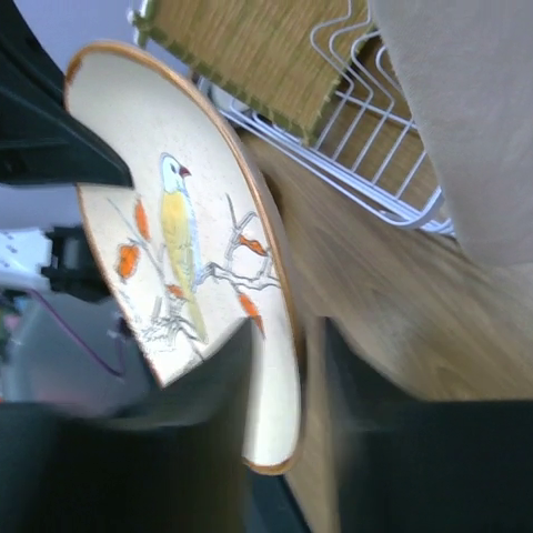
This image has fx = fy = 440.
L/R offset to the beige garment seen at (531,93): Right 7.8 cm.
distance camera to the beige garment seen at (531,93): 13.8 cm.
